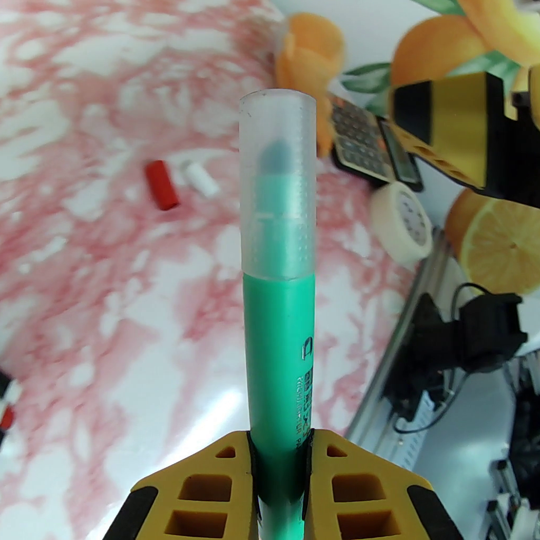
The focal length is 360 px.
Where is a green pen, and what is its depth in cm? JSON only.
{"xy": [276, 118], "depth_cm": 6.1}
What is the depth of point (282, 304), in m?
0.067
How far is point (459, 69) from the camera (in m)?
0.469
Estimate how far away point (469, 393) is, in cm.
54.7
